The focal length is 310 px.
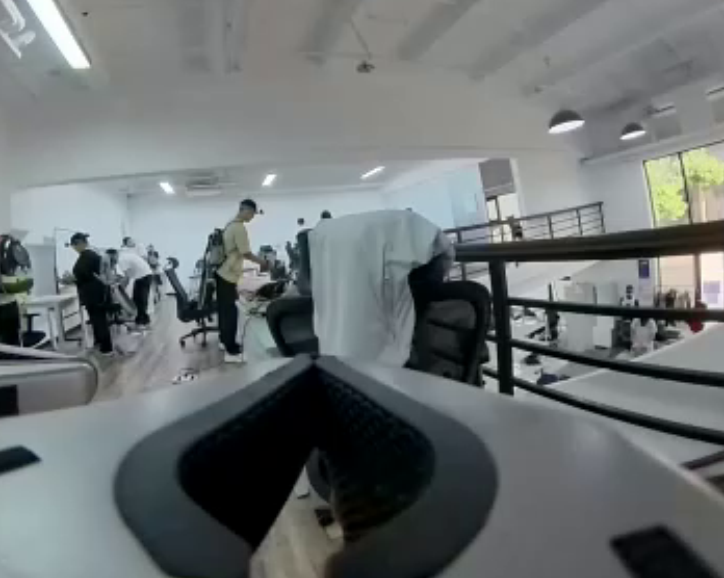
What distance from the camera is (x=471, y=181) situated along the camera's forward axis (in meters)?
5.984

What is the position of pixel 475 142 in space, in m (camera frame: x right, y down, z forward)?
(1.950, -2.344, 4.780)

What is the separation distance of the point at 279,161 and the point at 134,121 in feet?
6.524

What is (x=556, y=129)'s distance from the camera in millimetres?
3768

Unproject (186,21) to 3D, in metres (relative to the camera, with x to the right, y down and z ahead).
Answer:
(-1.776, -2.675, 2.163)

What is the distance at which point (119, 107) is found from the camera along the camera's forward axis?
2805 mm

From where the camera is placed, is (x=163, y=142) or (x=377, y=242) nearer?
(x=377, y=242)

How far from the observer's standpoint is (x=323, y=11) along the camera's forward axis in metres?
2.578

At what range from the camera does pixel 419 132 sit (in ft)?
14.381

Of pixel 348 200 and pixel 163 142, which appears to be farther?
pixel 348 200

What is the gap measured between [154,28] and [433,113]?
4.046m

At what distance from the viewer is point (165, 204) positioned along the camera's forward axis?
502.8cm

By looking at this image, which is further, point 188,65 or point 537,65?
point 537,65

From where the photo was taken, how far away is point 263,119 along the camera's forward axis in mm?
3525

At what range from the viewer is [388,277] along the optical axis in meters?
0.569

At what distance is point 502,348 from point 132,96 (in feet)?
15.066

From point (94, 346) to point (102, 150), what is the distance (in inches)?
106.40

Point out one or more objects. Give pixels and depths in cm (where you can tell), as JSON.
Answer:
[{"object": "chair", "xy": [450, 327], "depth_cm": 75.5}, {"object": "black metal railing", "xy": [687, 238]}]
